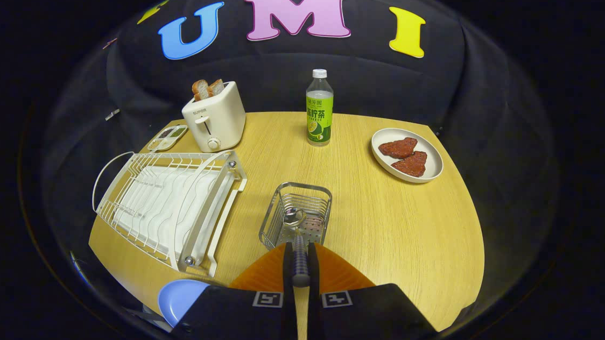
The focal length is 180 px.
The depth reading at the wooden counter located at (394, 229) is 25.9cm.
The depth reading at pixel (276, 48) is 46.1cm.
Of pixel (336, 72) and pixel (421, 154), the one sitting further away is pixel (336, 72).
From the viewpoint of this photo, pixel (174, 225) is 15.6cm away.
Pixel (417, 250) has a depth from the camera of 22.2cm.
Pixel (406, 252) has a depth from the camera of 22.4cm.
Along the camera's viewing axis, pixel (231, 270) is 21.7cm out.
